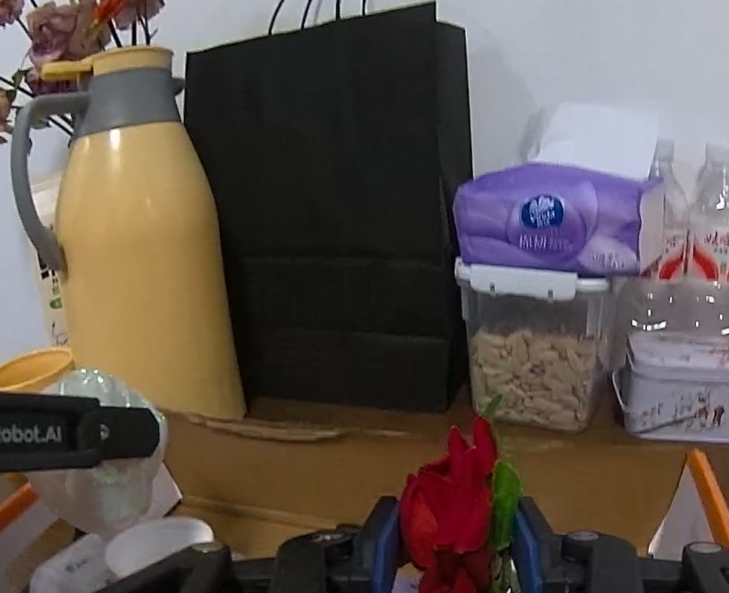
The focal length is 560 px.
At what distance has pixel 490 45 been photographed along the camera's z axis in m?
0.47

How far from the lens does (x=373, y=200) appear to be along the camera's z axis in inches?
17.05

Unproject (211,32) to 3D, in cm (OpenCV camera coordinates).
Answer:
(-18.1, -30.1, 57.1)

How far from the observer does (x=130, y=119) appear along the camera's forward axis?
37.0cm

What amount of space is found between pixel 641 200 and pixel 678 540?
21.1 centimetres

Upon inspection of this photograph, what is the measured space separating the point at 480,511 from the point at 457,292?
0.33m

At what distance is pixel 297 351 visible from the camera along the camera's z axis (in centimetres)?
49.2

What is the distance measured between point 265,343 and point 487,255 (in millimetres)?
221

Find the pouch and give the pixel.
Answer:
[101,498]

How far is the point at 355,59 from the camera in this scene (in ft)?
1.35

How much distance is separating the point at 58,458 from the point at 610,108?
43.6 cm

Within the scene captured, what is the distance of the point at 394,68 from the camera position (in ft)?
1.30

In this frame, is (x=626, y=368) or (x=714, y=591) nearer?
(x=714, y=591)

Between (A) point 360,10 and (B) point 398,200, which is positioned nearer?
(B) point 398,200

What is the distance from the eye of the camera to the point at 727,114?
0.40m

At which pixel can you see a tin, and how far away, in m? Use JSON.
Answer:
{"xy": [688, 385], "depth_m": 0.351}

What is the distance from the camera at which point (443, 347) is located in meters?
0.43

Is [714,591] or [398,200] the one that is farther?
[398,200]

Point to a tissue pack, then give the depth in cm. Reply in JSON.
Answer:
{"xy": [545, 227], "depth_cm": 36.0}

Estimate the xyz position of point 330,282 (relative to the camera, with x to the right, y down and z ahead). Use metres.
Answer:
(-0.028, -0.012, 0.465)
